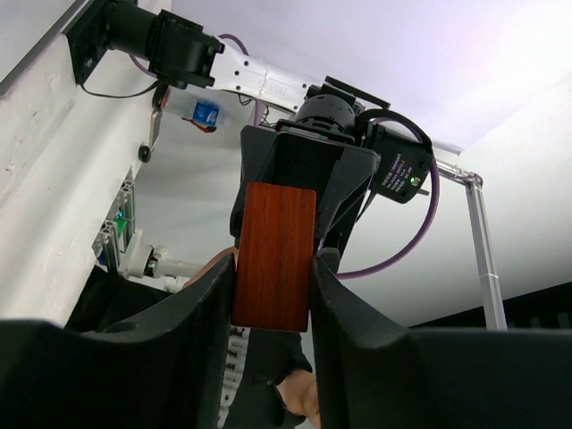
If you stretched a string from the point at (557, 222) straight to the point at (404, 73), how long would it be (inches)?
I get 44.0 in.
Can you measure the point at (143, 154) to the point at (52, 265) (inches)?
I'd say 16.9 in.
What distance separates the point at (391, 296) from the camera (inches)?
Around 93.4 in.
